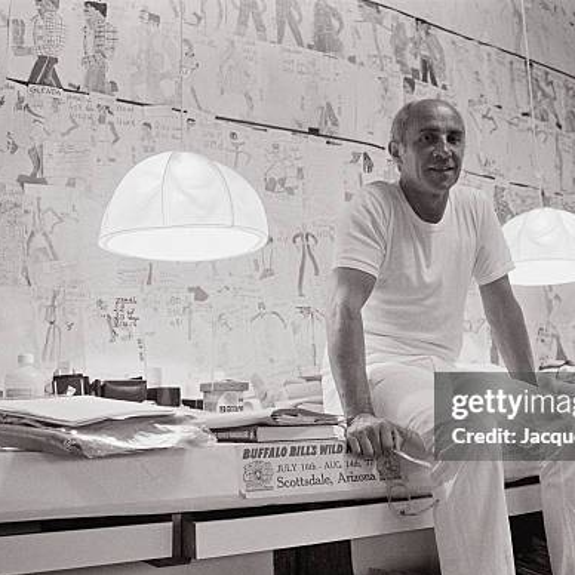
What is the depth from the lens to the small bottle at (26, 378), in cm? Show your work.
Opposite edges: (24, 353), (24, 398)
Physical size across the line of sight ≈ 12.5 cm
Size in the image = 398 − 353 = 45 px
Focal length ≈ 790 px
Depth = focal length × physical size / size in the image = 790 × 12.5 / 45 = 219.4 cm
